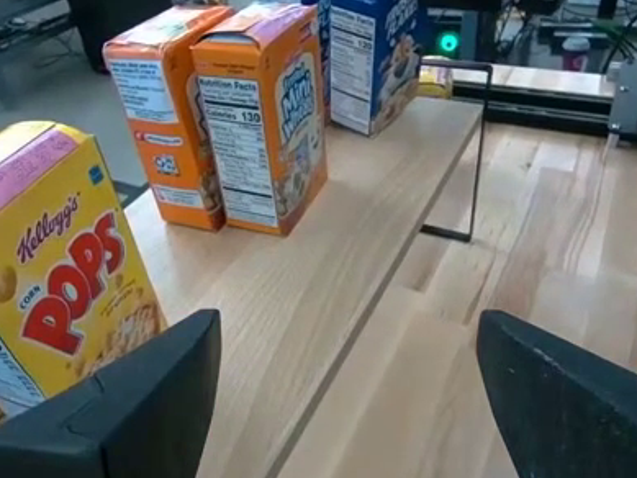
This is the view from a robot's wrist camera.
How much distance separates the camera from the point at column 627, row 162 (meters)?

0.613 meters.

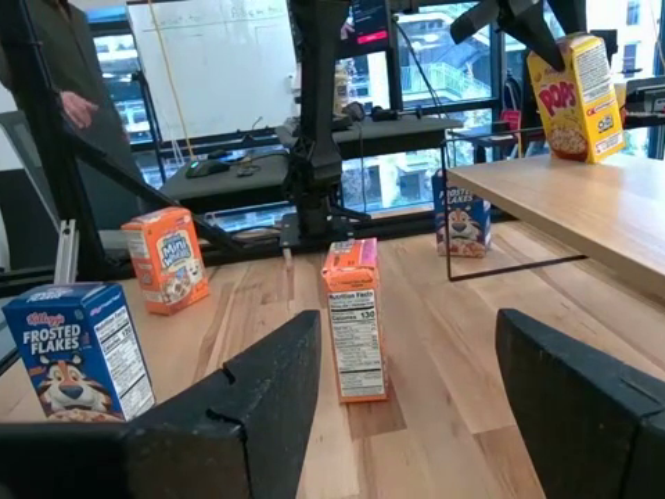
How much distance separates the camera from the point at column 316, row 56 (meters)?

0.622 meters.

